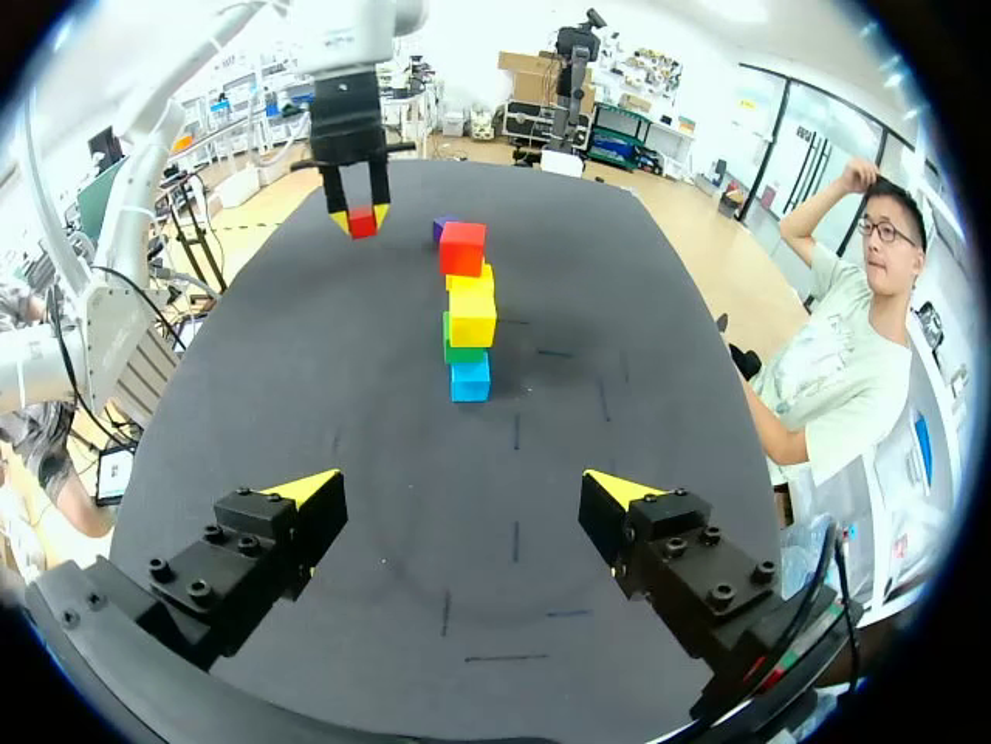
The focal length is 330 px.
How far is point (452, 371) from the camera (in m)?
0.257
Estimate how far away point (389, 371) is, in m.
0.286
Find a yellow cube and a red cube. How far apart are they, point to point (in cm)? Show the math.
Yellow cube: pixel (473, 309), depth ≈ 21.6 cm
Red cube: pixel (462, 241), depth ≈ 21.6 cm
Offset in the image plane ≈ 4.9 cm
Depth offset = 21.6 − 21.6 = 0.0 cm
Straight-line distance = √(offset in the image plane² + depth offset²) = √(4.9² + 0.0²) = 4.9 cm
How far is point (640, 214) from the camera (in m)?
0.541
